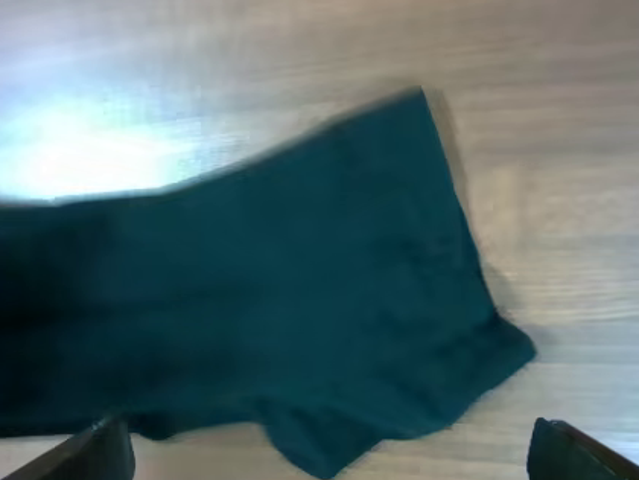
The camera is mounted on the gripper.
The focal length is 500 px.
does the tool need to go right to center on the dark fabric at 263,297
no
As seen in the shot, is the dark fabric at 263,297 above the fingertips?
yes
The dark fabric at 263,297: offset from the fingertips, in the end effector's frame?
5.6 cm left; 9.5 cm down; 23.0 cm forward
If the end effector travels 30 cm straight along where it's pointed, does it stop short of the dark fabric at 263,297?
no
